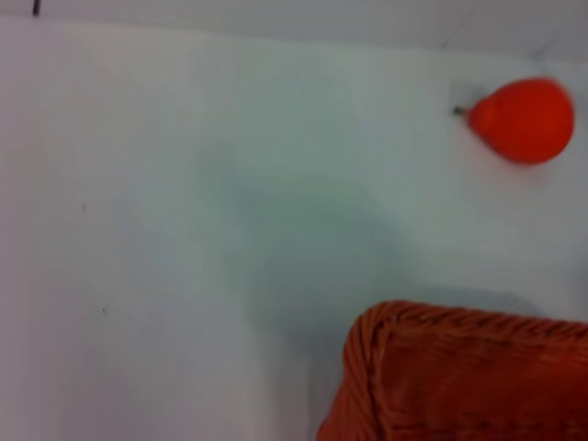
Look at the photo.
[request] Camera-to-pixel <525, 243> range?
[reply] 42.3 cm
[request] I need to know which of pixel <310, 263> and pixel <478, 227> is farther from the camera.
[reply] Pixel <478, 227>
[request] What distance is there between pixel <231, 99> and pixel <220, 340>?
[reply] 17.7 cm
